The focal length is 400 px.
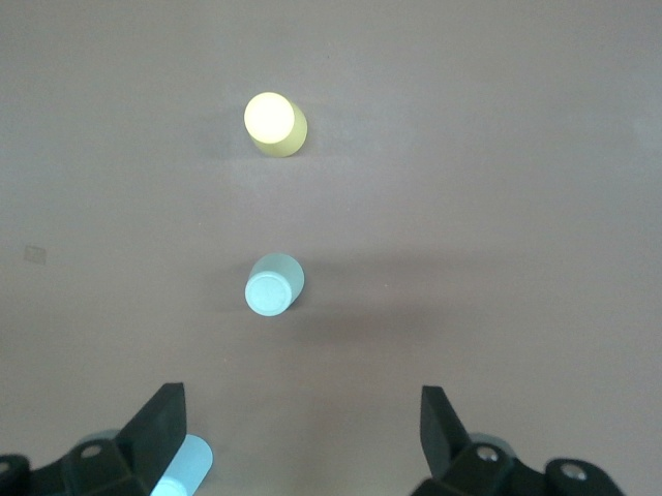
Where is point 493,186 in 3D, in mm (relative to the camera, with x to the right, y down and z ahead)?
(218, -86, 544)

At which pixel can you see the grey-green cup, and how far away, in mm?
(274, 286), 481 mm

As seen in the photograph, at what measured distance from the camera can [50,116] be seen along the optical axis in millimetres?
529

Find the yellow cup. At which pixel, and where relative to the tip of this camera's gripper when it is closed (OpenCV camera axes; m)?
(274,124), offset (-0.055, -0.200, 0.283)

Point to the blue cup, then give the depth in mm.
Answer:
(187, 466), 554 mm

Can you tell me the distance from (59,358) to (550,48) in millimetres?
808

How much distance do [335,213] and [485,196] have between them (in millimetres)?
206

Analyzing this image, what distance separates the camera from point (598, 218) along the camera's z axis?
1.806 ft

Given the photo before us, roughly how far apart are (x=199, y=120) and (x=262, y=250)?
193 millimetres

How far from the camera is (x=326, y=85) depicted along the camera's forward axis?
525 millimetres

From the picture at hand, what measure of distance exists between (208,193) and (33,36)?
0.297 meters

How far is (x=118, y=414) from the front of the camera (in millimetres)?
595

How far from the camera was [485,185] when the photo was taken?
544 mm

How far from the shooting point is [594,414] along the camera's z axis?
59.3 cm

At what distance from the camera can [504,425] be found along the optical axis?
59.6cm

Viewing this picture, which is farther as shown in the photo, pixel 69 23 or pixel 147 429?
pixel 69 23

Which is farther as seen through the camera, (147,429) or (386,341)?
(386,341)

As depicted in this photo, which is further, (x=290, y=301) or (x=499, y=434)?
(x=499, y=434)

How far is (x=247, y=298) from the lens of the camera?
48.5cm

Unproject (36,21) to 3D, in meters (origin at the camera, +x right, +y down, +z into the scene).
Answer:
(-0.382, -0.294, 0.512)
